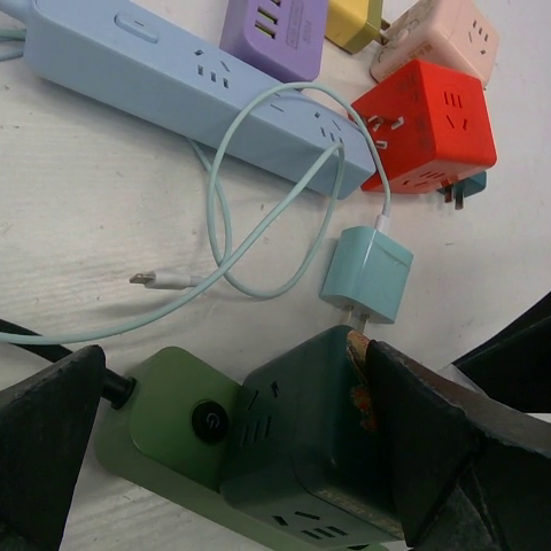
Is the gripper to the left of the teal charger @ <371, 266> in the image? Answer: Yep
Is 60 millimeters more than the distance from the fingertips to the blue power strip? Answer: Nope
how far to the red cube adapter @ <427, 119> from the fingertips
[mm] Answer: 176 millimeters
How far is it, along the gripper's heading, from the fingertips to the teal charger @ <371, 266>? [mm] Answer: 83 millimeters
